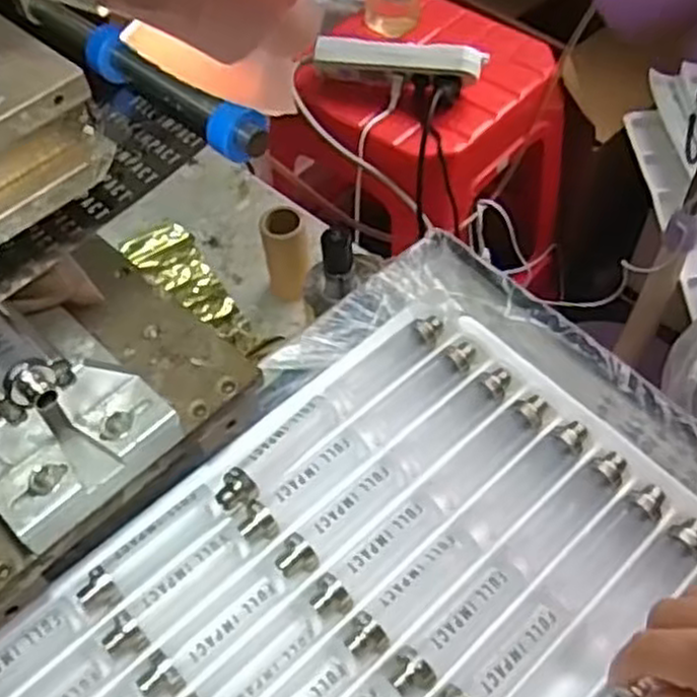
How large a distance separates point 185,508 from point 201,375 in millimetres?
73

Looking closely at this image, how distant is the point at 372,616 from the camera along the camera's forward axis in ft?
1.272

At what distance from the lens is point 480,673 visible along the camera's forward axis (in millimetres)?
371

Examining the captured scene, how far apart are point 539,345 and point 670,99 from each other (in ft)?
2.551

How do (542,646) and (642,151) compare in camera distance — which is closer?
(542,646)

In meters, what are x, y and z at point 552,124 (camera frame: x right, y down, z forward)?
(0.266, -0.292, 1.017)

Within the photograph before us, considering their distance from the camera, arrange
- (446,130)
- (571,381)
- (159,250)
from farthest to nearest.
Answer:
(446,130)
(159,250)
(571,381)

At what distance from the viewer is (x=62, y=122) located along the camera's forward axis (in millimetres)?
317

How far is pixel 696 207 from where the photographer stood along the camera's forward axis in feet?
2.917

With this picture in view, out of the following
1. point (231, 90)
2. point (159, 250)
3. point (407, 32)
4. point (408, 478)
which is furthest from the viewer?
point (407, 32)

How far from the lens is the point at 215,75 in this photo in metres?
0.158

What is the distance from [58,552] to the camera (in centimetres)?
37.7

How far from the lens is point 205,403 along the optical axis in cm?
41.6

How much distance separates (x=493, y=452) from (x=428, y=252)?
0.155 meters

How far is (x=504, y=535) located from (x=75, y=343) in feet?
0.832

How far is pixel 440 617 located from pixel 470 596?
1.9 centimetres

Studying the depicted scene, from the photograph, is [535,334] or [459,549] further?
[535,334]

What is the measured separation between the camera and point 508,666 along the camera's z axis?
0.374 meters

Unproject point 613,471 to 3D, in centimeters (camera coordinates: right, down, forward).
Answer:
(14.7, 6.8, 43.2)

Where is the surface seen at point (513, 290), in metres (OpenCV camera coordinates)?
(0.109, -0.038, 0.513)

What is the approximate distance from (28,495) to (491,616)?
0.763 feet

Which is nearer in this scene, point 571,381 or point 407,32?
point 571,381

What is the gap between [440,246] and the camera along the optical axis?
21.00 inches
